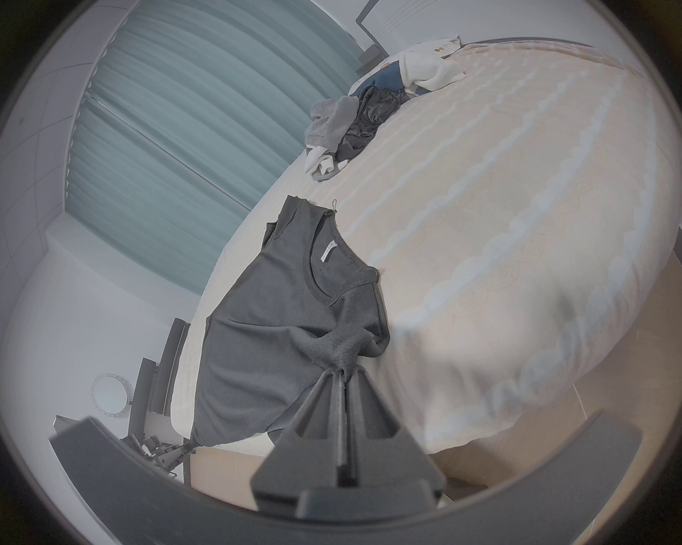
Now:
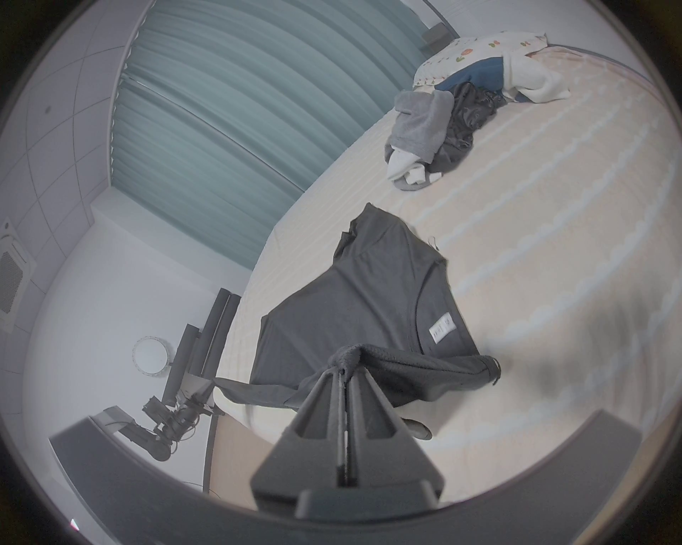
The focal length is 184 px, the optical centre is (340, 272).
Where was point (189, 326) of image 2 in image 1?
[145, 360]
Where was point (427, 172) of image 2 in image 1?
[336, 161]
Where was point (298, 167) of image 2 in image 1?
[245, 187]
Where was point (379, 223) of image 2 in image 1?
[297, 208]
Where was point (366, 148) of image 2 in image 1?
[302, 161]
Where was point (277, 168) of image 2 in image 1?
[225, 189]
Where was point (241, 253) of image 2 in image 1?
[193, 279]
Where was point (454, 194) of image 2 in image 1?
[354, 171]
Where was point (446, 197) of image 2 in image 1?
[348, 175]
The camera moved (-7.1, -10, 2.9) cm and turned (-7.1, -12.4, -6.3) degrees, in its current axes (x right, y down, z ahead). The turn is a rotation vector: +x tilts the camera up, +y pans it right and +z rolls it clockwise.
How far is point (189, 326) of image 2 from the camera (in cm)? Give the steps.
Same point in image 1: (145, 360)
Lens distortion: too large to triangulate
Depth by eye ≈ 186.4 cm
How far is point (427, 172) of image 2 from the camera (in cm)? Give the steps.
Same point in image 1: (336, 161)
Lens distortion: too large to triangulate
Depth by eye ≈ 31.6 cm
